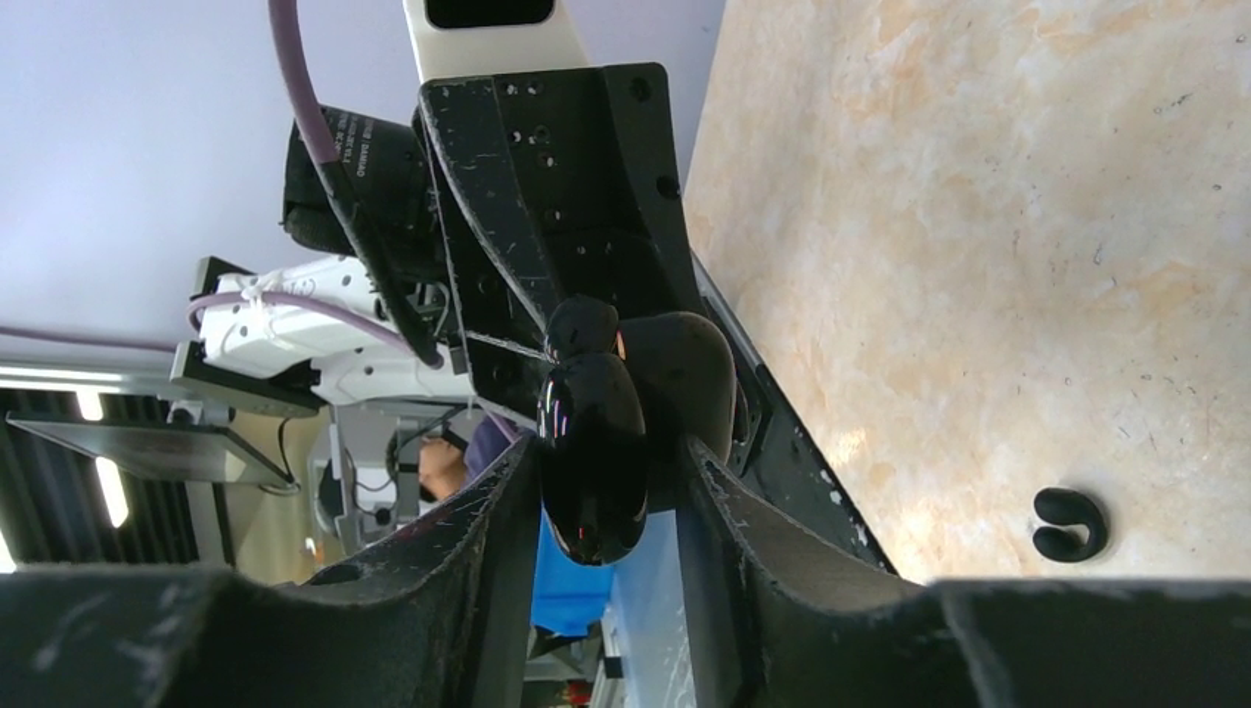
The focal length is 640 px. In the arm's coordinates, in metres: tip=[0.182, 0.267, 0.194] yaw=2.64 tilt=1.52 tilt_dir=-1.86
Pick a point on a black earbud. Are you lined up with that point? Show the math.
Black earbud: at (590, 443)
Going straight down, the gripper lands at: (1205, 496)
Gap right in the picture ≈ 0.022 m (measured parallel to the ground, though from here the point appears left of the landing spot)
Gap up in the picture ≈ -0.009 m (measured parallel to the ground, though from here the point appears above the landing spot)
Picture right, in the arm's axes = (cos(yaw), sin(yaw)) = (cos(2.64), sin(2.64)) = (-0.877, 0.481)
Picture up, in the arm's axes = (-sin(yaw), cos(yaw)) = (-0.481, -0.877)
Move = gap right × picture right + gap up × picture up = 0.022 × (-0.877, 0.481) + (-0.009) × (-0.481, -0.877) = (-0.015, 0.018) m
New position = tip + move = (0.182, 0.267) + (-0.015, 0.018) = (0.167, 0.285) m
Distance to move = √((-0.015)² + 0.018²) = 0.023 m
Lined up (within 0.02 m)? 0.023 ≥ 0.02, so no
